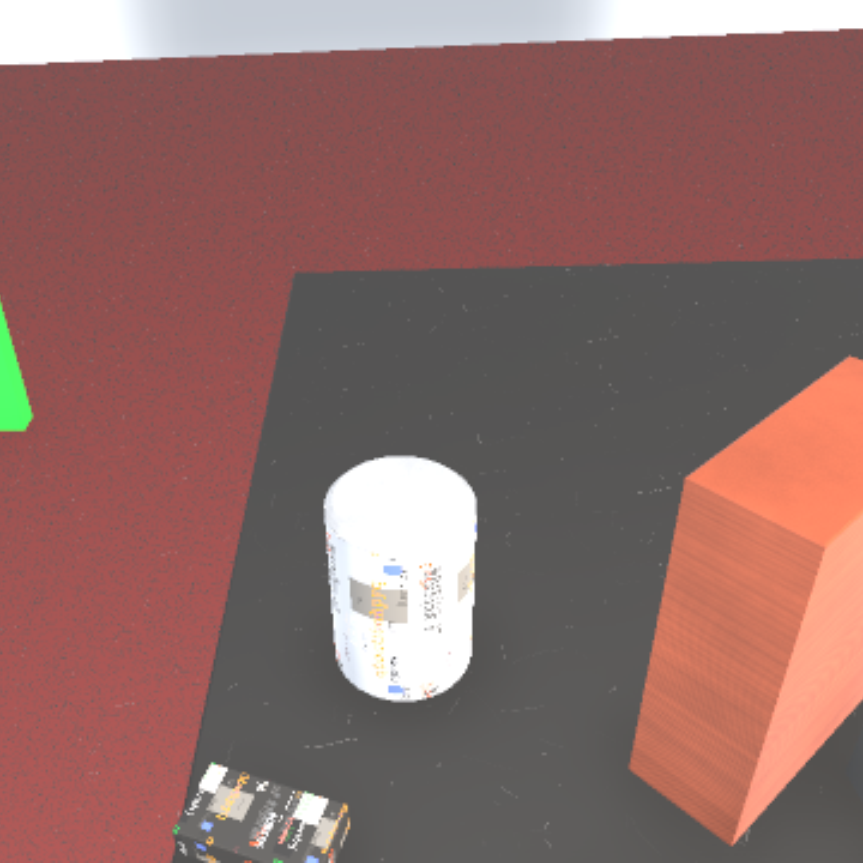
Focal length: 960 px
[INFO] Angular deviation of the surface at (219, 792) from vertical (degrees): 90°
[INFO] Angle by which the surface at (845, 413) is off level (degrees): 0°
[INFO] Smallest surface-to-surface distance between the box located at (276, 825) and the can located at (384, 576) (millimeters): 71 mm
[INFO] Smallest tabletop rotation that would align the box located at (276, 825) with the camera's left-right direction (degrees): 16°
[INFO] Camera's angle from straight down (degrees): 55°
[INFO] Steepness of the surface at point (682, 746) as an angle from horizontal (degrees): 90°
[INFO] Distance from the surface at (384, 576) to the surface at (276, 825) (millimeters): 120 mm
